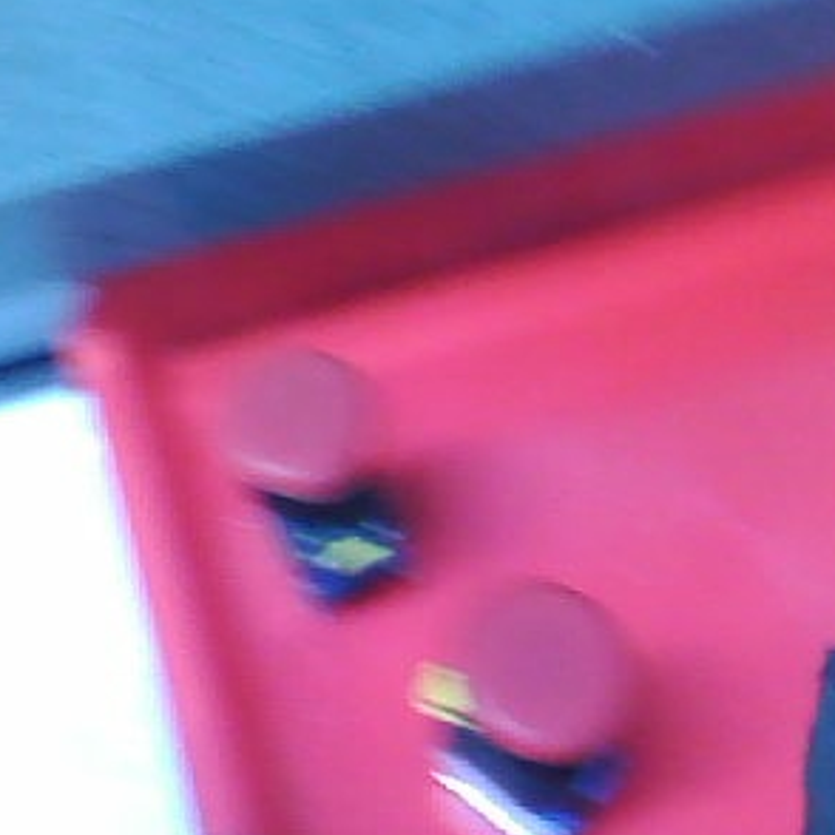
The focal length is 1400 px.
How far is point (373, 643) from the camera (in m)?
0.38
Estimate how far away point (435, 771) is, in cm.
35.8
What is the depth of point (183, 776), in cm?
33.5
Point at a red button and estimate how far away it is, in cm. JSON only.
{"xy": [543, 660], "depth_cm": 29.1}
